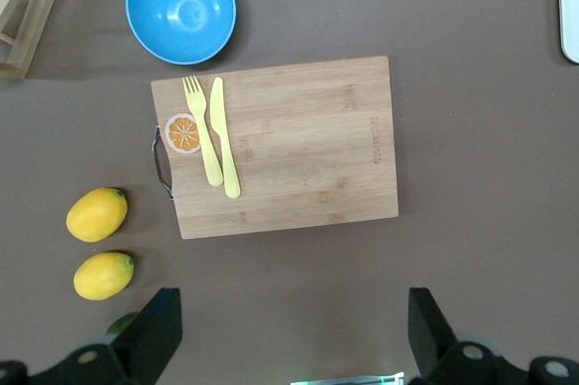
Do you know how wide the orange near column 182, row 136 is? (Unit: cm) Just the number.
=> 4.6
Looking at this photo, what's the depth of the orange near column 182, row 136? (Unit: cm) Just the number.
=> 54.1
